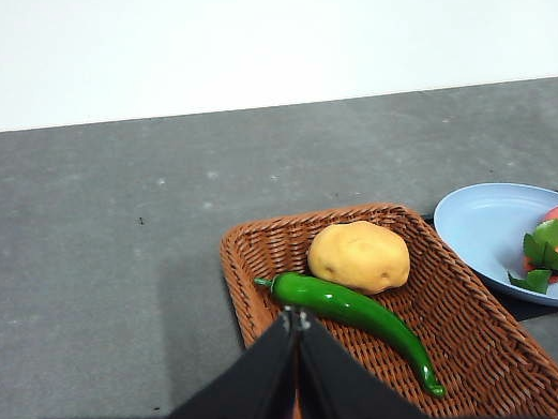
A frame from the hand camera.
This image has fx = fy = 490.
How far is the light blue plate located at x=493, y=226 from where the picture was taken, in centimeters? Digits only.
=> 53.9
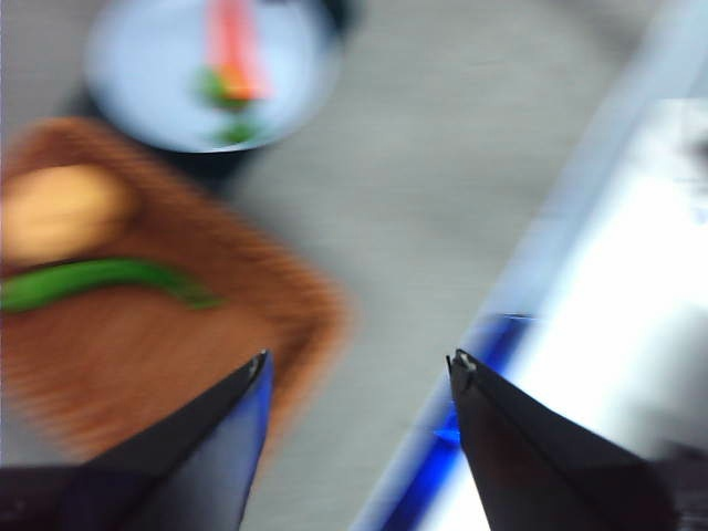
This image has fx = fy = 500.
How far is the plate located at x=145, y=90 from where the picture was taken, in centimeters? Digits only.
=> 46.4
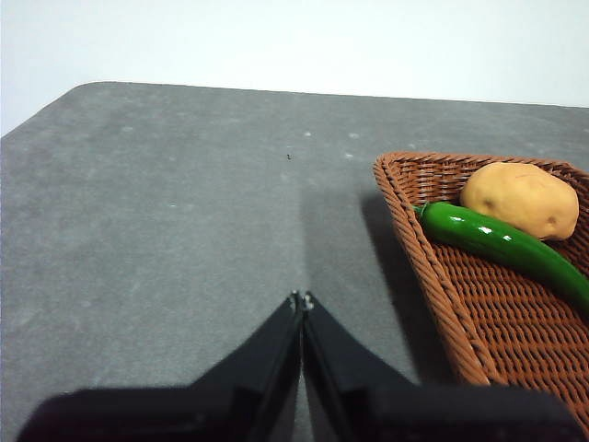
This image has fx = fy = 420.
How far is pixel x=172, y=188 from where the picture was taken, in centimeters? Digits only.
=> 42.1
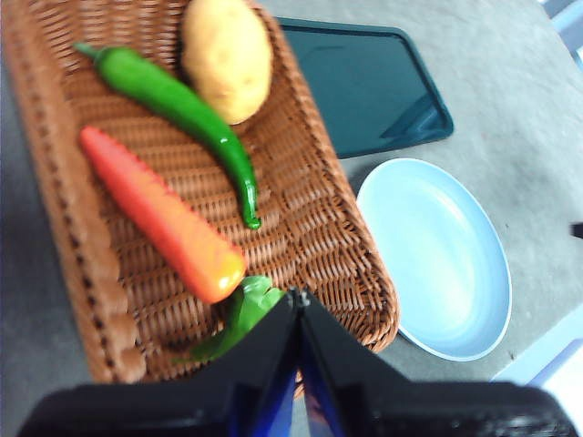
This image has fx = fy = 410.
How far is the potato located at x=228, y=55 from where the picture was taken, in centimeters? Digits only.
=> 29.1
